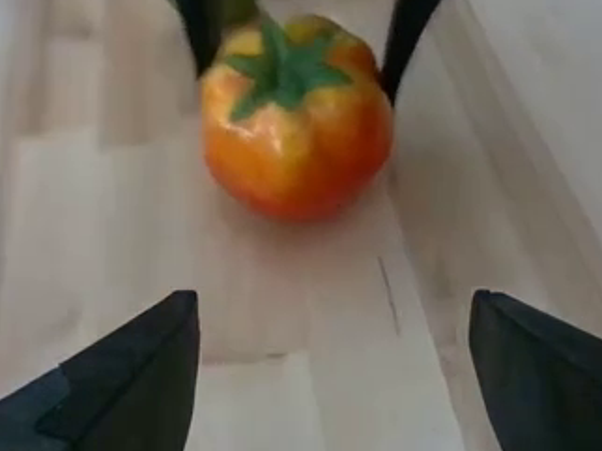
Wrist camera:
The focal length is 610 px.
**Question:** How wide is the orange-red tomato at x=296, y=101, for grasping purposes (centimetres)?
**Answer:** 7

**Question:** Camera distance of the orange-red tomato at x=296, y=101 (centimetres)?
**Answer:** 22

